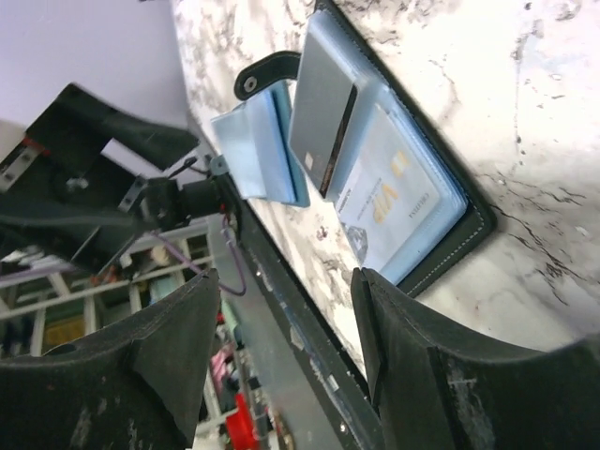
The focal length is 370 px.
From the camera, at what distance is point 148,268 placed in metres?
2.730

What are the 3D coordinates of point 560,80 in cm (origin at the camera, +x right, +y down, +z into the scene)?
(7.5, -4.3, 10.5)

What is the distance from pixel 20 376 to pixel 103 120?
0.304 m

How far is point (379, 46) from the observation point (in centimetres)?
17.3

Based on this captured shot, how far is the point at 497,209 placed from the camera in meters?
0.137

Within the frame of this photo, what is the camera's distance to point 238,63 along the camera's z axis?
0.381m

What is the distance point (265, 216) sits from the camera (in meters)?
0.439

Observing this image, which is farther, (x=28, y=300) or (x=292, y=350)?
(x=28, y=300)

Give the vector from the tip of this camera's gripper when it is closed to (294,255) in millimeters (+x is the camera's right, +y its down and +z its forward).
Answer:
(-3, 9, 228)

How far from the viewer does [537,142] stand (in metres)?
0.116

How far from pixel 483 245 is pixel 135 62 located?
781 mm

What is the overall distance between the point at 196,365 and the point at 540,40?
0.463ft

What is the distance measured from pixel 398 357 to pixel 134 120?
0.291 m

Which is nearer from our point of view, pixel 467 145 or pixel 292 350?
pixel 467 145

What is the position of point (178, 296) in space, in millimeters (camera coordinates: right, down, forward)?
(-37, 21, 110)

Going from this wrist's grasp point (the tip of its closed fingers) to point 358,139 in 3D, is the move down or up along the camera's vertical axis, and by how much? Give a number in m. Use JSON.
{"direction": "up", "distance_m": 0.066}

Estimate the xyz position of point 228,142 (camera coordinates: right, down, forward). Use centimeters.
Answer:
(-7.9, -9.0, 38.9)

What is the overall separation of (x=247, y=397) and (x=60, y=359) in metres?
1.089

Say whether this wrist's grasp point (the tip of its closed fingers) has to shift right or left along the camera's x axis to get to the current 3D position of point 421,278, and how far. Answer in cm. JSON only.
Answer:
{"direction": "right", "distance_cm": 6.3}

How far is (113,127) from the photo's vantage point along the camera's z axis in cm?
30.1

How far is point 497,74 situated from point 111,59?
0.777 metres

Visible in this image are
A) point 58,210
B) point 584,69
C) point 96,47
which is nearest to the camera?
point 584,69

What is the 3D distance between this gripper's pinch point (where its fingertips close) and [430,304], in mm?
85

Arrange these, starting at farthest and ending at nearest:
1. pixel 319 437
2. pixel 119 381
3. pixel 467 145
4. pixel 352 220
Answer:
pixel 319 437
pixel 352 220
pixel 467 145
pixel 119 381

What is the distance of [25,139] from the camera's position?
0.287 meters

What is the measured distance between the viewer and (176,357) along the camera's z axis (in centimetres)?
9.5

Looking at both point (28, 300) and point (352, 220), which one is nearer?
point (352, 220)
